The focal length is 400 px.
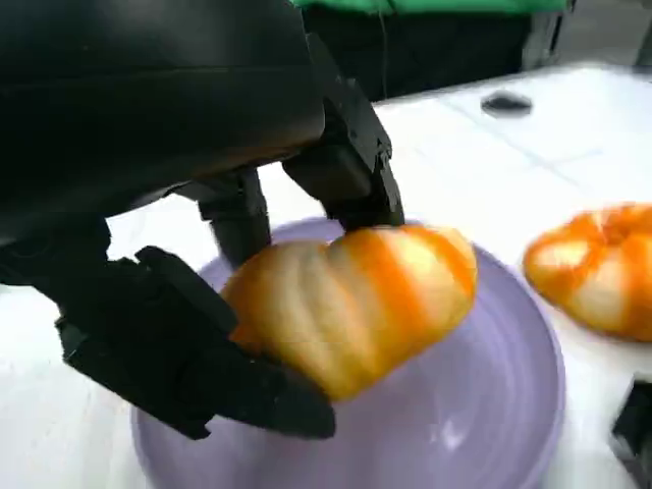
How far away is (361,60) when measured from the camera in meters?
0.653

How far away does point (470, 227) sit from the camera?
300mm

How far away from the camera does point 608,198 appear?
0.312 m

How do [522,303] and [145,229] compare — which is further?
[145,229]

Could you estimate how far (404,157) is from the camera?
39.8 cm

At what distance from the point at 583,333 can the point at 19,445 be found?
0.974 ft

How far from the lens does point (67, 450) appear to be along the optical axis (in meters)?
0.192

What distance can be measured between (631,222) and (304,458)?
22.1cm

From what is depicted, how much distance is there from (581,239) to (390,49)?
53.6 cm

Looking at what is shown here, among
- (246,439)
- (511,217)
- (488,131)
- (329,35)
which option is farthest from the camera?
(329,35)

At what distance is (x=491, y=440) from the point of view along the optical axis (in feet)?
0.552

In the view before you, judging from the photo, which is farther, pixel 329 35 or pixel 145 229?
pixel 329 35

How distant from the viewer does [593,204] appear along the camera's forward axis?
0.308 meters

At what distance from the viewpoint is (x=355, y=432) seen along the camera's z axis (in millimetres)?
182

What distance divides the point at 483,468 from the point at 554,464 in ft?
0.113

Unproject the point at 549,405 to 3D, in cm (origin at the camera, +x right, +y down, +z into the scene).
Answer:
(9.1, 6.7, 16.6)

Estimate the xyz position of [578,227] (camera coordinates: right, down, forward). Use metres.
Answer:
(0.151, -0.011, 0.244)

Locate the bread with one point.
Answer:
[351, 306]
